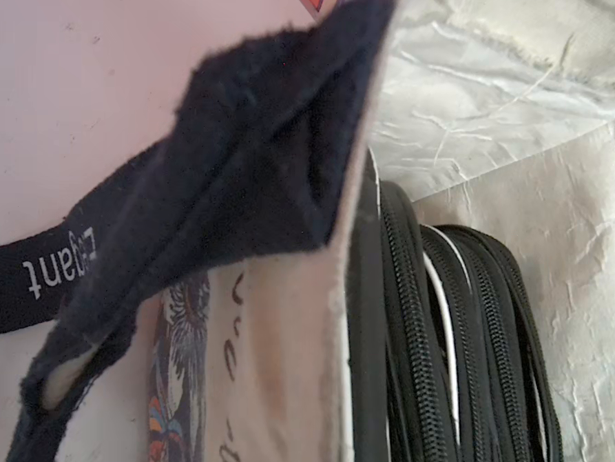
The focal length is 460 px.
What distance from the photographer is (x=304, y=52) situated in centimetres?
7.7

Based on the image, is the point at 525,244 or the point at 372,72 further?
the point at 525,244

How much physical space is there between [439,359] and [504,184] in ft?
0.382

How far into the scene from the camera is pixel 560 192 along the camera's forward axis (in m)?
0.219

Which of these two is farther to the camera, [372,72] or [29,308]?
[29,308]

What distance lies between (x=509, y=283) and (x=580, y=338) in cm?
6.3

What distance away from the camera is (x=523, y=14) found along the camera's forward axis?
0.120m

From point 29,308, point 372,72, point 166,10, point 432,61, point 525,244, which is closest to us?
point 372,72

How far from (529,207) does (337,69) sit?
0.611ft

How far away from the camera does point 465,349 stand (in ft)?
0.531

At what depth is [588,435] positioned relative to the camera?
22.2cm

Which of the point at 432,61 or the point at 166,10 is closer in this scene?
the point at 432,61

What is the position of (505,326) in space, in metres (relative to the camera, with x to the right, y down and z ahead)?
(0.081, 0.037, 0.182)

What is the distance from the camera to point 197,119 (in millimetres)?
74

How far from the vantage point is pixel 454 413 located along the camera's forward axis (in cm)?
14.9

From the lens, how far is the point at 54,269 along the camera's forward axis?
8.20 inches

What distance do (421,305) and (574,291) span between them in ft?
0.402

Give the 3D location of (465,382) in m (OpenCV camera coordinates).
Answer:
(0.056, 0.050, 0.156)

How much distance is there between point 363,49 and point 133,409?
224mm

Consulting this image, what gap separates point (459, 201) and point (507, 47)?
0.117 meters

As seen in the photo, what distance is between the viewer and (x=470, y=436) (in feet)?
0.495

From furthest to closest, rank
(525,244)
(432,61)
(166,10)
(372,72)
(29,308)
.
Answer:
1. (166,10)
2. (525,244)
3. (29,308)
4. (432,61)
5. (372,72)

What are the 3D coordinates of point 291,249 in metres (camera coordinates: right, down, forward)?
(-0.002, 0.003, 0.078)
